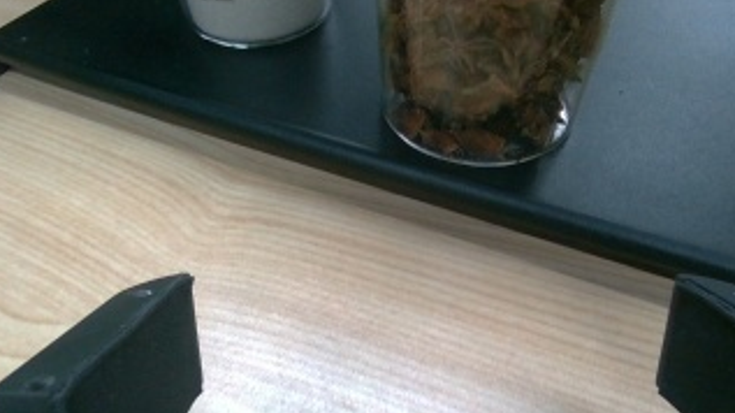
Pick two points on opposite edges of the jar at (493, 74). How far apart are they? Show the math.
Real span ≈ 5.5 cm
Endpoints: (383, 74), (580, 74)
Span in the image = 580 − 383 = 197 px
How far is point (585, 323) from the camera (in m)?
0.127
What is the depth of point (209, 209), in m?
0.152
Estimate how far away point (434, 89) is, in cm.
13.8
